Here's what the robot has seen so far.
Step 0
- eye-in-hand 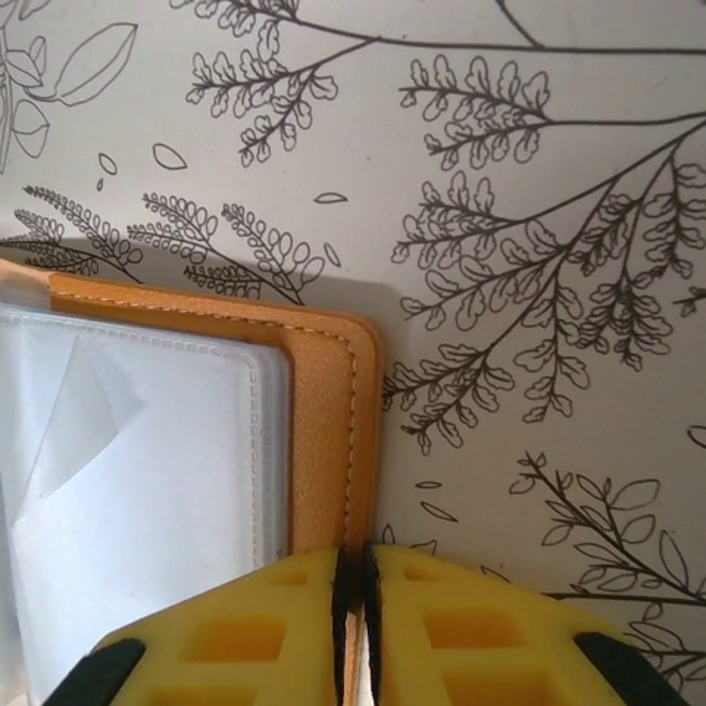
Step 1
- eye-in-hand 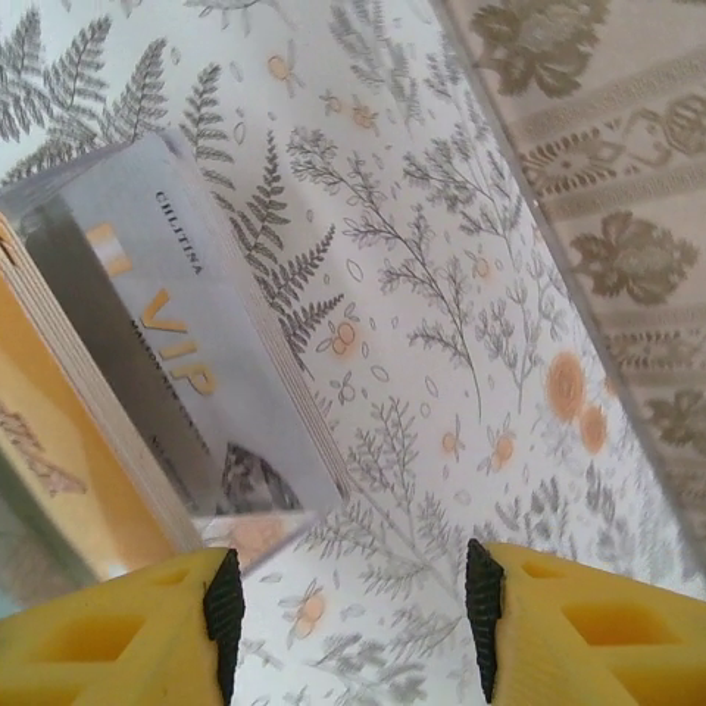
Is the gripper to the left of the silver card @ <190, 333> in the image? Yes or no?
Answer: no
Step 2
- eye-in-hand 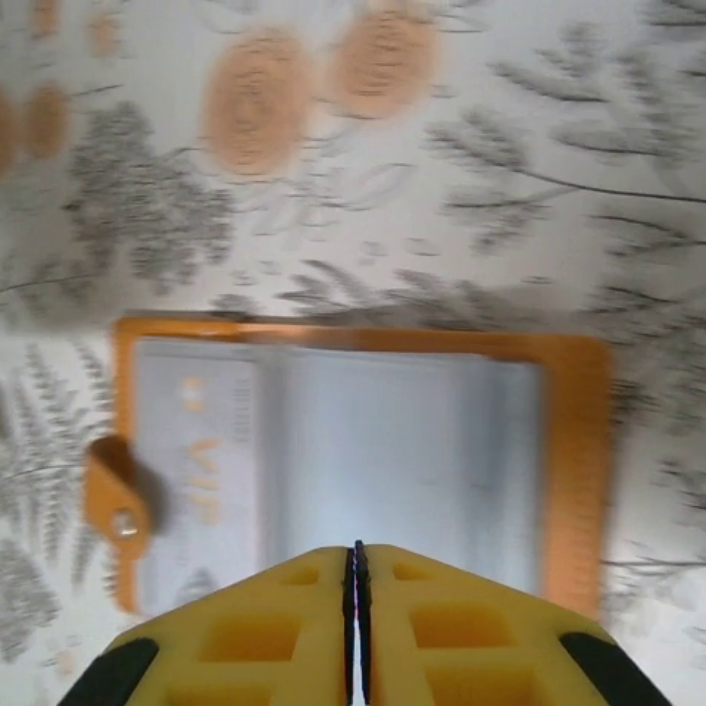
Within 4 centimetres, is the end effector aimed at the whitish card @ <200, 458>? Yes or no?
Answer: no
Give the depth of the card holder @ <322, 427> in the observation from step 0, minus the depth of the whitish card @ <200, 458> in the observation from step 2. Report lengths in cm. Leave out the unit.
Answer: -9
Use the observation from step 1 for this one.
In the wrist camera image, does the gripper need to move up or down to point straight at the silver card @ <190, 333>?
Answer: up
